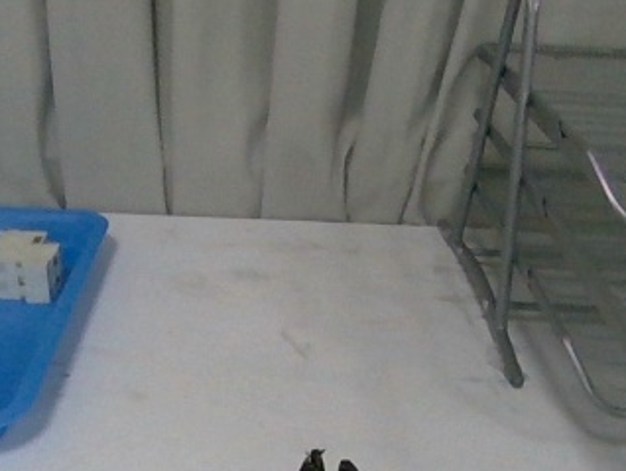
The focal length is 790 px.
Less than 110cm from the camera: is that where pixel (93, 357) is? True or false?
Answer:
True
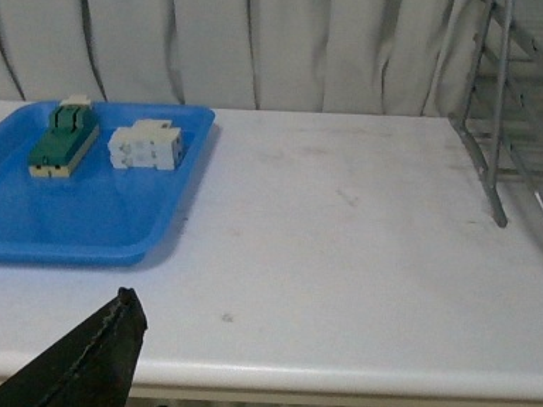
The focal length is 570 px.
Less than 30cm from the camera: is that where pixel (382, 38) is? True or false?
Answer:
False
